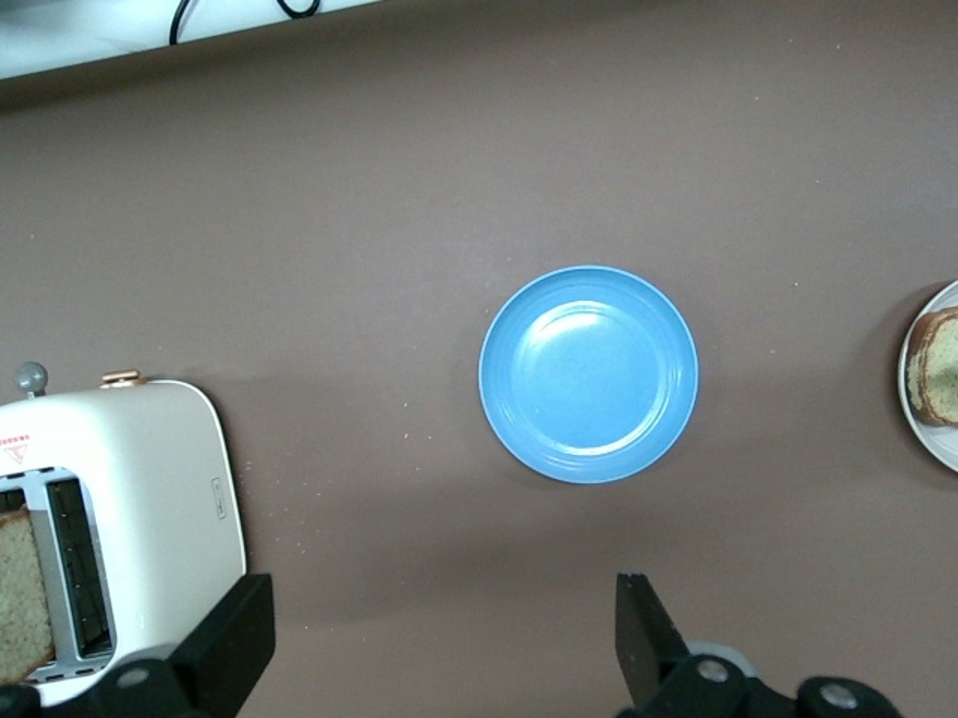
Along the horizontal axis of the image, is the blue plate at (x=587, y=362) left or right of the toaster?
right

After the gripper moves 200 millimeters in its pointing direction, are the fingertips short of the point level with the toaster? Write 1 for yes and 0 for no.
1

